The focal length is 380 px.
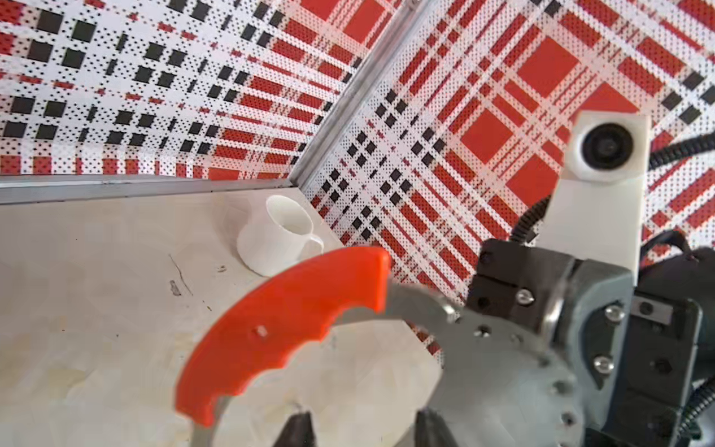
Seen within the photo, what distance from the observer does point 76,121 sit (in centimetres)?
48.2

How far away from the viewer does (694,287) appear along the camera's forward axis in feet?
0.720

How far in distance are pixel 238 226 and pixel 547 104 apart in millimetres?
547

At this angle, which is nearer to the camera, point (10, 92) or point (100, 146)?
point (10, 92)

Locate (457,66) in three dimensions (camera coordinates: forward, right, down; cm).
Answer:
(69.8, 18.6, -27.1)

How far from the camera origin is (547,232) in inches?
8.26

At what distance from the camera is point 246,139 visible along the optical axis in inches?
27.58

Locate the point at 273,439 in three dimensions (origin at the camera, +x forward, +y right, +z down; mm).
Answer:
(416, -91, 217)

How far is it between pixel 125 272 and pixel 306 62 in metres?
0.419

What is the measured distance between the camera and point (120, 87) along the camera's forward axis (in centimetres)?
48.2

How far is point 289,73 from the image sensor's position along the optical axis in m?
0.651

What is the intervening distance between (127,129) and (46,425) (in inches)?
14.24

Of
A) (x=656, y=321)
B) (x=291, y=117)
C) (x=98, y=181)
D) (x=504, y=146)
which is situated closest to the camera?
(x=656, y=321)

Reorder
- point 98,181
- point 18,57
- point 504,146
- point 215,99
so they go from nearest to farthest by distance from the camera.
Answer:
point 18,57 < point 98,181 < point 215,99 < point 504,146

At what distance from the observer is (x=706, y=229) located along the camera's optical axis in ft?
1.807

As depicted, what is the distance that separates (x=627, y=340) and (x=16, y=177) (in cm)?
60.7

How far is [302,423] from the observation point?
88 mm

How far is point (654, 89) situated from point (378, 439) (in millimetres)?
620

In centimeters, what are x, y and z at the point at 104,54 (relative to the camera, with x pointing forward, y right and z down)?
(43.8, -29.0, -18.2)

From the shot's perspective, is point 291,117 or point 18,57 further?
point 291,117

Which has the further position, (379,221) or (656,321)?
(379,221)

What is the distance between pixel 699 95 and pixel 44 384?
841 mm

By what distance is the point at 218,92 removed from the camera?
23.08 inches
